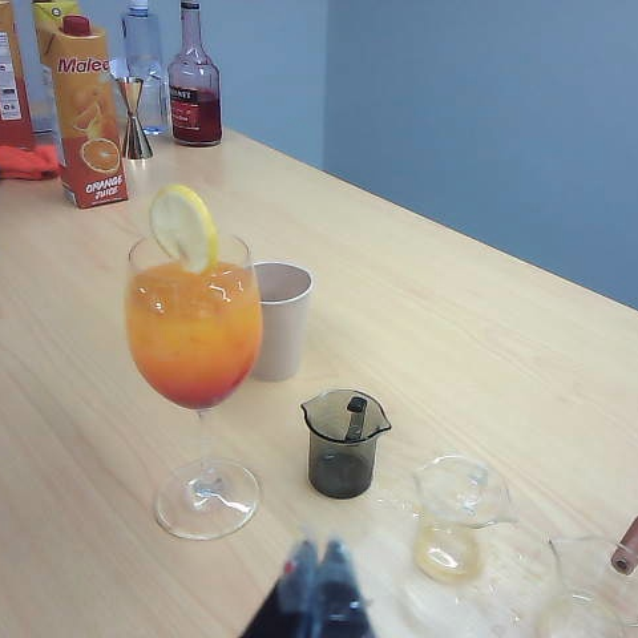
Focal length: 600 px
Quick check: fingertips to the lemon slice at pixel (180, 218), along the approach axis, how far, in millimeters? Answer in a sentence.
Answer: The along-axis distance from the fingertips to the lemon slice at pixel (180, 218) works out to 268 mm.
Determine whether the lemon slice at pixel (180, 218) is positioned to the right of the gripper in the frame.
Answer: No
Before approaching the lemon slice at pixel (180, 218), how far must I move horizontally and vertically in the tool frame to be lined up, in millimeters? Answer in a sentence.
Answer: In the end effector's frame, pointing the fingers straight at the lemon slice at pixel (180, 218) calls for a shift of 113 mm to the left and 55 mm down.
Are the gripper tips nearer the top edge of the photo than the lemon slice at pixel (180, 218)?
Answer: No.
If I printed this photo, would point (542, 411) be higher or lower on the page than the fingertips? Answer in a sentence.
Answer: Point (542, 411) is higher in the photo.
